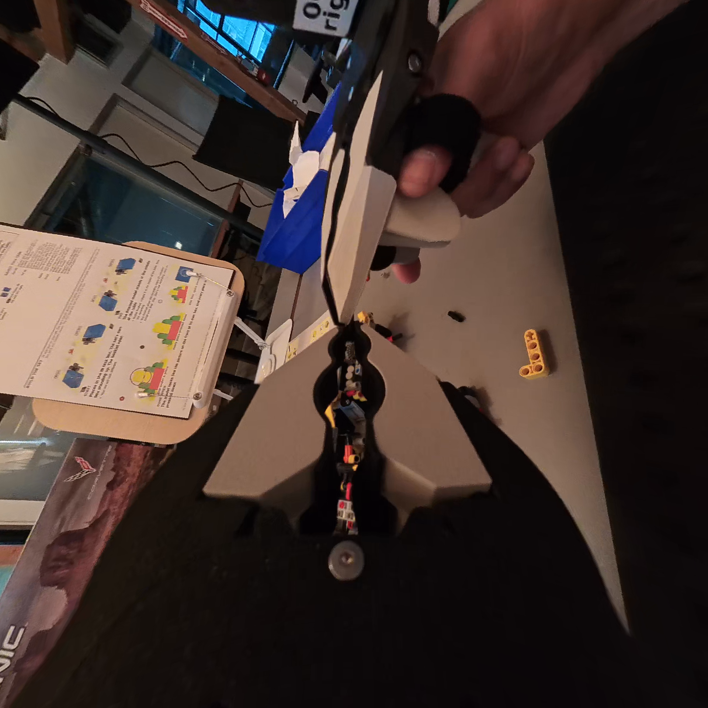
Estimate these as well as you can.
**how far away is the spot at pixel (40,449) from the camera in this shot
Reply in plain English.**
Measured from the camera, the spot at pixel (40,449) is 301.2 centimetres away.

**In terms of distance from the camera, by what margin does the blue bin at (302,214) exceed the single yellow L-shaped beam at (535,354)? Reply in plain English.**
Subtracting the depth of the single yellow L-shaped beam at (535,354) from that of the blue bin at (302,214) gives 30.8 centimetres.

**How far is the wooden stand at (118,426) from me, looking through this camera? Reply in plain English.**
The depth of the wooden stand at (118,426) is 44.9 centimetres.

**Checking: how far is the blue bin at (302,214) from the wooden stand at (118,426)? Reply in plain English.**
The blue bin at (302,214) and the wooden stand at (118,426) are 44.0 centimetres apart.

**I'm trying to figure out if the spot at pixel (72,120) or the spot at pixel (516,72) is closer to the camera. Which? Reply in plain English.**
Of the spot at pixel (516,72) and the spot at pixel (72,120), the one nearer the lens is the spot at pixel (516,72).

